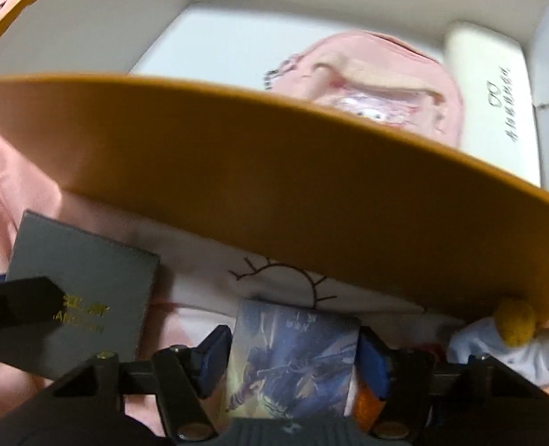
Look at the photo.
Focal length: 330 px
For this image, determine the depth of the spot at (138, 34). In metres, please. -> 0.228
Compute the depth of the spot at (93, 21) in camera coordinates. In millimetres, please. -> 178
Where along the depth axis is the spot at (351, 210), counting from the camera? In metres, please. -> 0.091
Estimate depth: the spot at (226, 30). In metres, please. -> 0.247
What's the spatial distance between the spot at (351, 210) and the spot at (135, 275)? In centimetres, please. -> 10.5
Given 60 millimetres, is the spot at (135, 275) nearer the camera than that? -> no
